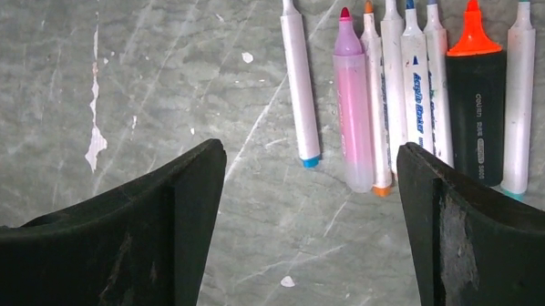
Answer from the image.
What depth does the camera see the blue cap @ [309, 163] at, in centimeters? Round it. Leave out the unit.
24
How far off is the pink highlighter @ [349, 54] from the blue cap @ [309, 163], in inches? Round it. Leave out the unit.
3
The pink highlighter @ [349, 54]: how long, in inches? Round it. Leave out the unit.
4
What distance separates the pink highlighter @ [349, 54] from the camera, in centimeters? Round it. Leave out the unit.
21
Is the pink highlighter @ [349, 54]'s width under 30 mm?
yep
